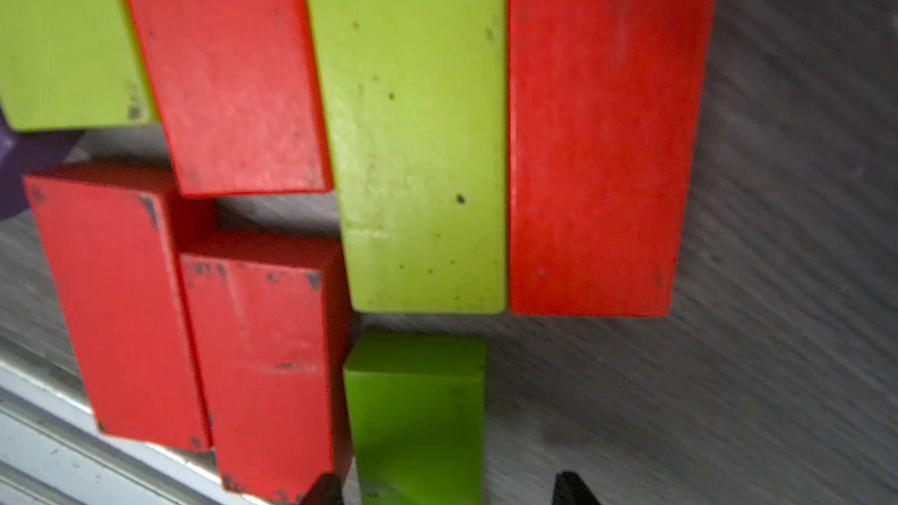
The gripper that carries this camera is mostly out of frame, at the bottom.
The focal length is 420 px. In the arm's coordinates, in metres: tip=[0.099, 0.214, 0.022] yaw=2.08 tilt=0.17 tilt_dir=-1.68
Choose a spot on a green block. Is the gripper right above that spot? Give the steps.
Green block: pixel (413, 414)
Spot straight below the gripper: (460, 491)
Error right in the picture ≈ -0.011 m
Error up in the picture ≈ 0.019 m
Picture right, in the arm's axes = (cos(yaw), sin(yaw)) = (cos(2.08), sin(2.08)) = (-0.487, 0.873)
Picture up, in the arm's axes = (-sin(yaw), cos(yaw)) = (-0.873, -0.487)
Move = error right × picture right + error up × picture up = -0.011 × (-0.487, 0.873) + 0.019 × (-0.873, -0.487) = (-0.011, -0.019) m
New position = tip + move = (0.099, 0.214) + (-0.011, -0.019) = (0.088, 0.195) m
Distance to move = √((-0.011)² + (-0.019)²) = 0.022 m
Lined up (within 0.02 m)? 0.022 ≥ 0.02, so no
